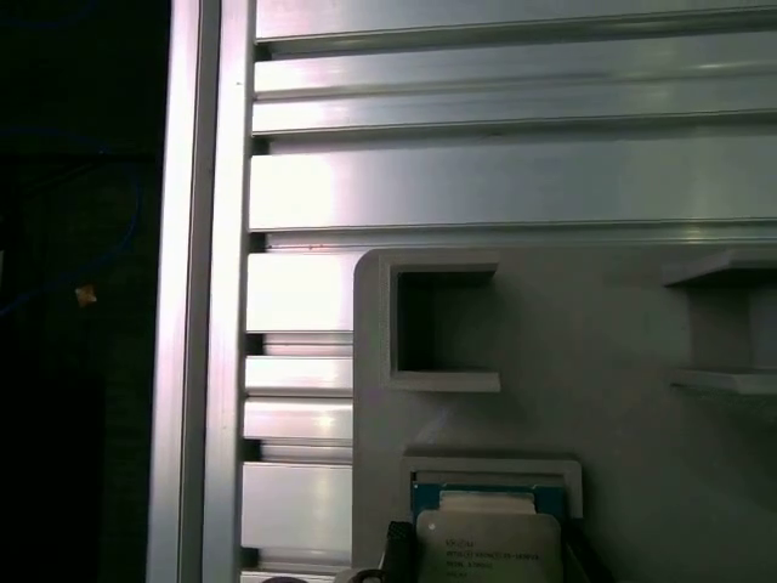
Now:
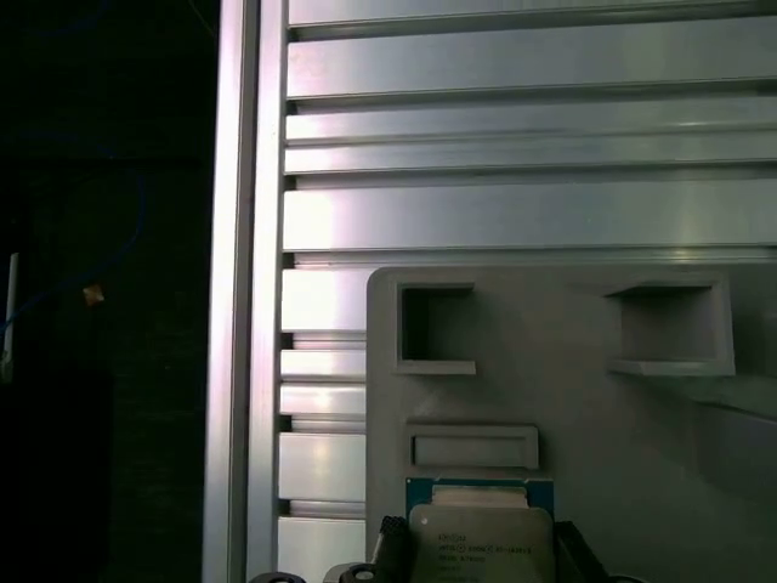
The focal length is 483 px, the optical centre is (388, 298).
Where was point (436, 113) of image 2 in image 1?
[443, 56]
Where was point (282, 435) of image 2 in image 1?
[246, 465]
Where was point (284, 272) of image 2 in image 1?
[251, 257]
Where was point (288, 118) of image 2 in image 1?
[257, 65]
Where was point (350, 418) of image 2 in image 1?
[333, 444]
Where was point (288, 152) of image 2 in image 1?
[256, 107]
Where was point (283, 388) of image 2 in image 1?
[248, 404]
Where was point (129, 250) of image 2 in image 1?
[123, 248]
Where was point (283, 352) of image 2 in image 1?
[249, 359]
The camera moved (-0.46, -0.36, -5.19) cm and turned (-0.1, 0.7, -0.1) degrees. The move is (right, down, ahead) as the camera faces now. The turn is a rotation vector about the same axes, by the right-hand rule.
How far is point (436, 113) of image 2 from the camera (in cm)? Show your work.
Same point in image 1: (443, 56)
Lens distortion: small
With the camera's turn undone = (443, 56) rotated by (0.1, -0.7, 0.1) degrees = (437, 55)
Disparity in y = 55 - 113 = -58 px
Pixels from centre = 55 - 298 = -243 px
Depth = (focal length · move down - pixels from centre · move ahead) / disparity = (483 · (-0.36) - (-243) · (-5.19)) / (-58) = (-173.88 - 1261.17) / (-58) = -1435.05 / (-58) = 24.7 cm
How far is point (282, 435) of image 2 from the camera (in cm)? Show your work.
Same point in image 1: (246, 465)
Lens distortion: small
With the camera's turn undone = (246, 465) rotated by (0.1, -0.7, 0.1) degrees = (239, 464)
Disparity in x = 239 - 282 = -43 px
Pixels from centre = 239 - 388 = -149 px
Depth = (focal length · move right - pixels from centre · move ahead) / disparity = (483 · (-0.46) - (-149) · (-5.19)) / (-43) = (-222.18 - 773.31) / (-43) = -995.49 / (-43) = 23.2 cm
